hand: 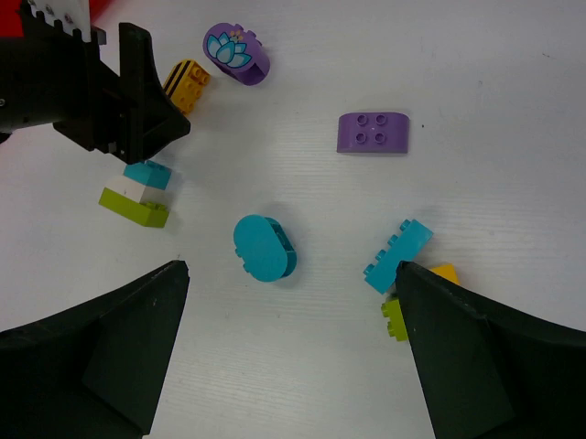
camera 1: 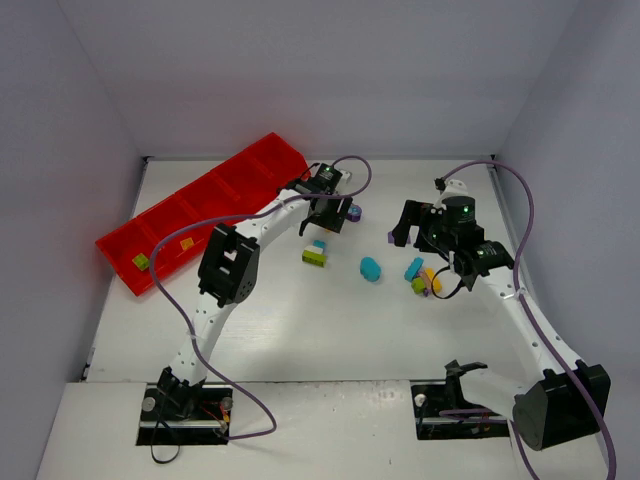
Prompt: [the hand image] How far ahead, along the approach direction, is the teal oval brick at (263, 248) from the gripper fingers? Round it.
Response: Roughly 11 centimetres ahead of the tips.

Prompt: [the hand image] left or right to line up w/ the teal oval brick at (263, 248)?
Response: From what I can see, left.

